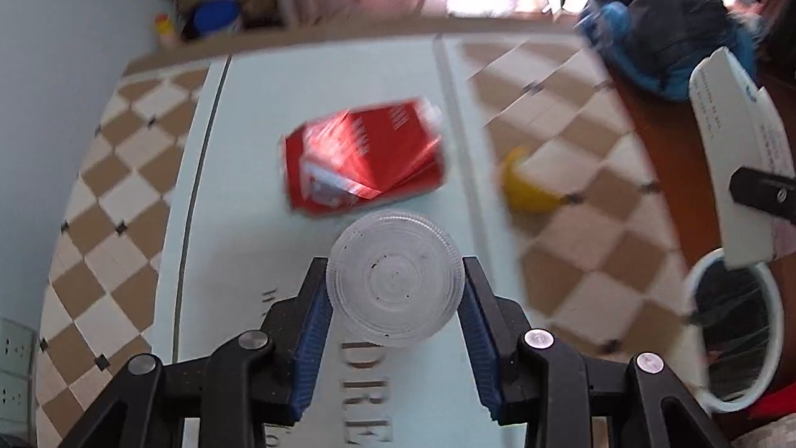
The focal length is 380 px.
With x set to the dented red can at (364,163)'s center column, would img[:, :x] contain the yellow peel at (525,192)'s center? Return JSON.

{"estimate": "no"}

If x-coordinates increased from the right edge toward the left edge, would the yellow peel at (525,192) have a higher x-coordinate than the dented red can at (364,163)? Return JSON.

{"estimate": "no"}

